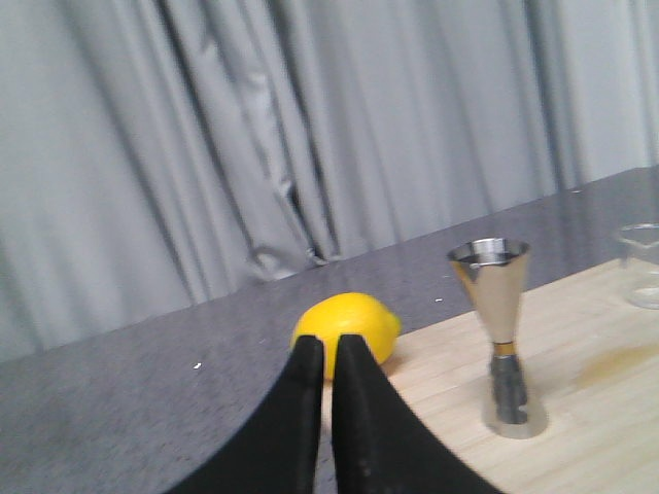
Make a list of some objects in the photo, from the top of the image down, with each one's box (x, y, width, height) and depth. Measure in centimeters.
gray curtain: [0, 0, 659, 360], 68.1 cm
metal jigger: [448, 239, 100, 199], 28.5 cm
yellow lemon: [291, 292, 110, 88], 39.2 cm

